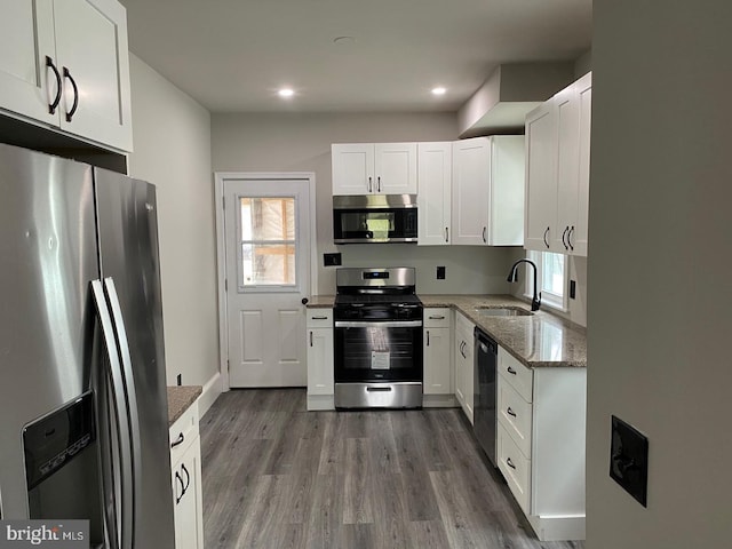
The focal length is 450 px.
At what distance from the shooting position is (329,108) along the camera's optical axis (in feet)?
13.1

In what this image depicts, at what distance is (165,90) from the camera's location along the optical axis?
10.3ft

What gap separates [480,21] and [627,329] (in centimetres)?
207

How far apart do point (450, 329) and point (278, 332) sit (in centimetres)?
167

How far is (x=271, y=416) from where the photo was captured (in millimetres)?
3740

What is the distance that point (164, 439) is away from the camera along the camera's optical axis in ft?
4.27

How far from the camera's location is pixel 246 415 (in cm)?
377

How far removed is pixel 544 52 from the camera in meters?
2.73

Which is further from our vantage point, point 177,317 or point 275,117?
point 275,117

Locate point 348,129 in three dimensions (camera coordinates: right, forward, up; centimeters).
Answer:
(-17, 420, 136)

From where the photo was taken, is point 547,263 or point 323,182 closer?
point 547,263

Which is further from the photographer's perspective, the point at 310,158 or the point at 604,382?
the point at 310,158

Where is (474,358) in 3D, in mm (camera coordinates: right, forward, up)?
(755, 3113, -587)

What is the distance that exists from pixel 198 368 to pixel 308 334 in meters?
0.96

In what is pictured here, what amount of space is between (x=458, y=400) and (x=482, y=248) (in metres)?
1.46

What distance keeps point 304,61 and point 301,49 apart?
19cm

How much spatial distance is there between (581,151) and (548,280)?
1.52 meters

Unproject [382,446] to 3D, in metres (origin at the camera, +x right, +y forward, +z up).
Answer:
(0.12, 3.17, -1.22)

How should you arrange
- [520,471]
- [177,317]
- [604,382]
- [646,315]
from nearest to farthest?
[646,315]
[604,382]
[520,471]
[177,317]

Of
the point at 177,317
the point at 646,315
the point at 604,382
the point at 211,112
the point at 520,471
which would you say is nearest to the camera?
the point at 646,315

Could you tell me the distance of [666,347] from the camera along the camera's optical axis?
2.31 feet

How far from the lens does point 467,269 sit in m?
4.32

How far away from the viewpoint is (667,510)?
70 centimetres
